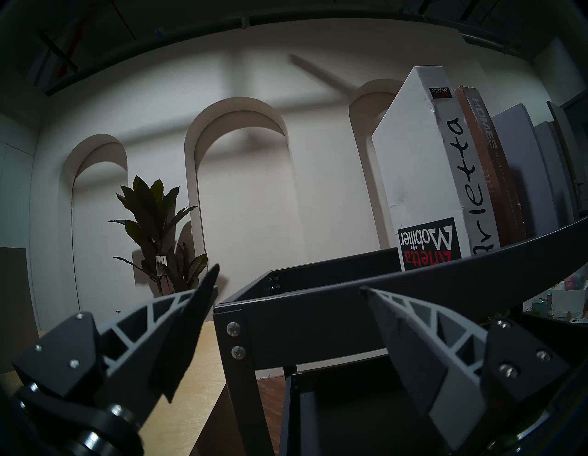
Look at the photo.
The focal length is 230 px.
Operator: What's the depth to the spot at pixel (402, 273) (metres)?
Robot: 0.179
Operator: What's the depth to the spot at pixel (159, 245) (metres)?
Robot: 1.391
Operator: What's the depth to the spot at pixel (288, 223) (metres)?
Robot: 1.761
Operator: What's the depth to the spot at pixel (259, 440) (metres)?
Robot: 0.169
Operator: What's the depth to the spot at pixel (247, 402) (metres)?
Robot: 0.173
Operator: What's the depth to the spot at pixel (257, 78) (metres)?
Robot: 1.705
